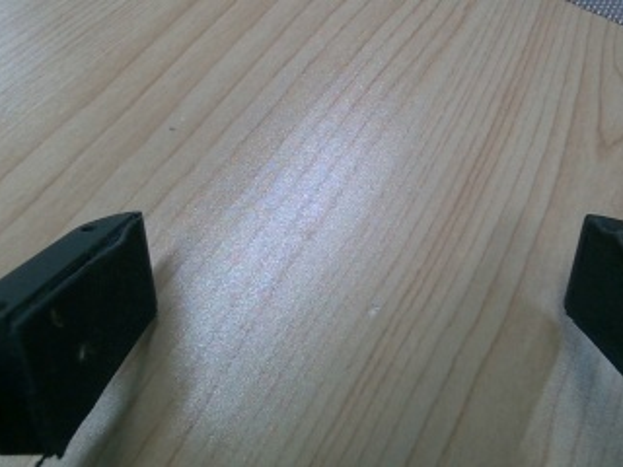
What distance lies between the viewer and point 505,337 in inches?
3.77

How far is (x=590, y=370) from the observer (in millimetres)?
93

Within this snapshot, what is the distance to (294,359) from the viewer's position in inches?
3.69

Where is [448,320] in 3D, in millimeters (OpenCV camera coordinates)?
(32, 20, 97)

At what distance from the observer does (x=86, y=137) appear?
11.6 cm

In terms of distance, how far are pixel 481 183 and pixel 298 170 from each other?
50 millimetres

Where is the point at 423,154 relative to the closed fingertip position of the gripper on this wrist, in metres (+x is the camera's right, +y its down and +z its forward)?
(0.015, -0.024, 0.005)

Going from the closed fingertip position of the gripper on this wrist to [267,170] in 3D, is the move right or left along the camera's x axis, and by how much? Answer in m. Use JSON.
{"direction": "left", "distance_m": 0.027}

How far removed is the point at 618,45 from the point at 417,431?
139 mm

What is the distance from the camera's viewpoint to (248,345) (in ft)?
0.311

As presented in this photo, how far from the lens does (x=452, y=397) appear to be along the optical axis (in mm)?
90

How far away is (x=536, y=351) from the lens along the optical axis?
3.73 inches

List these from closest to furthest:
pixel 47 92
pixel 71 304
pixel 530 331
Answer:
pixel 71 304 < pixel 530 331 < pixel 47 92

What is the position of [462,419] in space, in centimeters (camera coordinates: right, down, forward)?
(3.2, 4.0, 8.9)

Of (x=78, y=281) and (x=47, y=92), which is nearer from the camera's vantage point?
(x=78, y=281)

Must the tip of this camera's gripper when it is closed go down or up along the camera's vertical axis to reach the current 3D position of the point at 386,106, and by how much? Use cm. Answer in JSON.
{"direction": "up", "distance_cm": 3.9}

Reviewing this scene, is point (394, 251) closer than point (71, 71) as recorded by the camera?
Yes

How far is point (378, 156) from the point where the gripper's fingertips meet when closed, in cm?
2.4

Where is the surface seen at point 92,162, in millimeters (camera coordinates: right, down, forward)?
(-57, -19, 113)

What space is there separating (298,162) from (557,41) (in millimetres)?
98

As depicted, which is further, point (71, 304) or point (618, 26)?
point (618, 26)

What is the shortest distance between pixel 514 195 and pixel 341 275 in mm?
53

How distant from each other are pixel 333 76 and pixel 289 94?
0.015 m

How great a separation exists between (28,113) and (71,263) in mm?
77

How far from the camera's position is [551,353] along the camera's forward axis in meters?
0.094

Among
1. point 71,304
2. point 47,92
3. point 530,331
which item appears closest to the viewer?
point 71,304

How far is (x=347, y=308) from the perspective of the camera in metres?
0.098
